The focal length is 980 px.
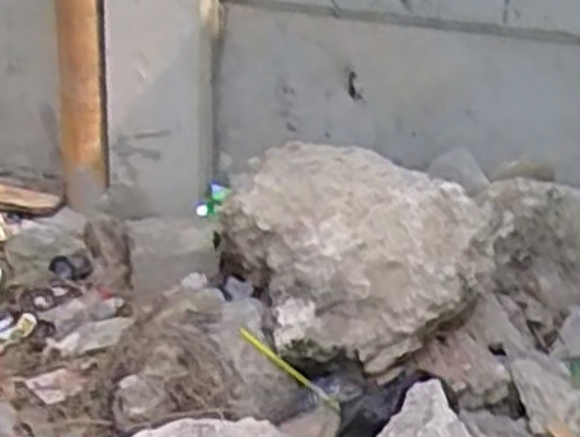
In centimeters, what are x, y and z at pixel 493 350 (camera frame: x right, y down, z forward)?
(28.6, 18.5, 137.4)

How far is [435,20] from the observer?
58.82 inches

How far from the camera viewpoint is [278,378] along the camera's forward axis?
4.037 feet

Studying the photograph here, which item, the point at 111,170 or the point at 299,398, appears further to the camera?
the point at 111,170

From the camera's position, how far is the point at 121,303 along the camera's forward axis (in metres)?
1.480

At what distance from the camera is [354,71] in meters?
1.572

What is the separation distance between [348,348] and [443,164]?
490mm

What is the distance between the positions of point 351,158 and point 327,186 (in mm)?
90

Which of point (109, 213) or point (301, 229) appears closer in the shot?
point (301, 229)

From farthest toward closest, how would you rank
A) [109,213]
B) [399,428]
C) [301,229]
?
[109,213] > [301,229] > [399,428]

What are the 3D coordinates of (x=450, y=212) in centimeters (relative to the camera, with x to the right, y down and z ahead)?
(20.9, -0.8, 127.5)

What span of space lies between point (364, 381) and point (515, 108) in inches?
21.47

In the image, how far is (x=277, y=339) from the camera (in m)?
1.222

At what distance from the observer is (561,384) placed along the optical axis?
48.94 inches

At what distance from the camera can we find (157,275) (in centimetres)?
147.1

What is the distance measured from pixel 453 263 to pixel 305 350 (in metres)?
0.213

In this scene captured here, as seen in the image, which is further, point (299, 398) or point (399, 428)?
point (299, 398)

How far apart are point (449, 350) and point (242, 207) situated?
339 mm

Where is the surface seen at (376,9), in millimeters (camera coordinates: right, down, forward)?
(135, -323, 1531)

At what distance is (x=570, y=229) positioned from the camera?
148.2 cm

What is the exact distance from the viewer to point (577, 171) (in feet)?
4.982

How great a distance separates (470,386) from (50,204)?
2.638ft

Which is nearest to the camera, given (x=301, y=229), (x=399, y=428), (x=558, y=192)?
(x=399, y=428)
